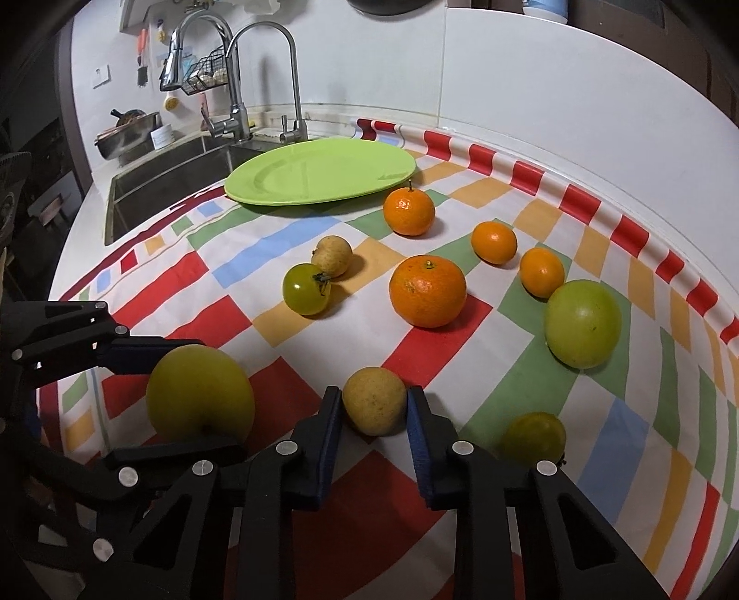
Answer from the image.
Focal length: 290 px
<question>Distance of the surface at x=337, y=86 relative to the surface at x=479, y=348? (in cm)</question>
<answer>53 centimetres</answer>
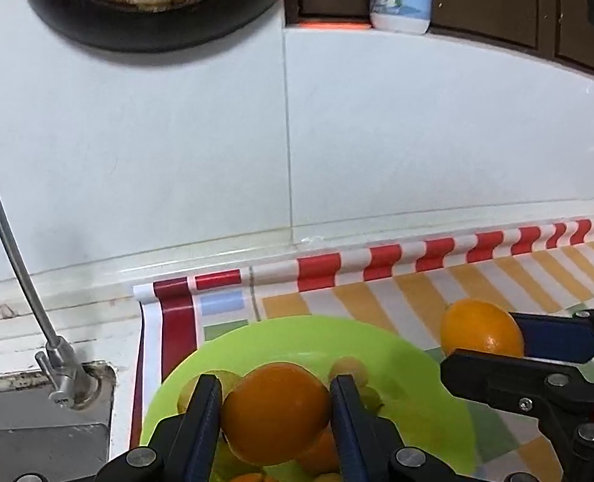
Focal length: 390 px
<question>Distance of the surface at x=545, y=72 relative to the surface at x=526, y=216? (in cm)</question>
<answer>19 centimetres</answer>
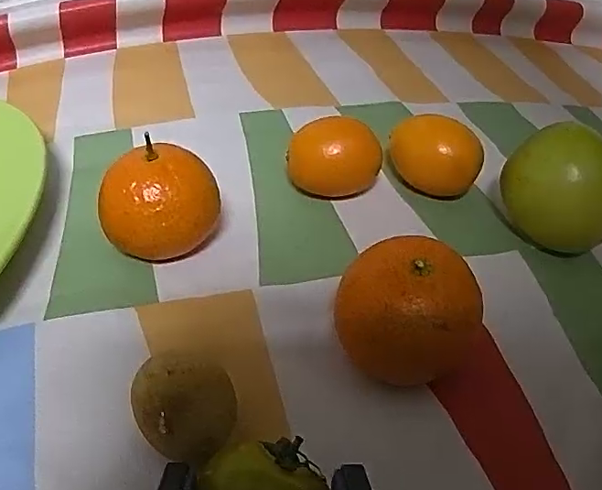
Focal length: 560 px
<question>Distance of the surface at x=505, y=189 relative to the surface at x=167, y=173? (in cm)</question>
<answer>12 centimetres</answer>
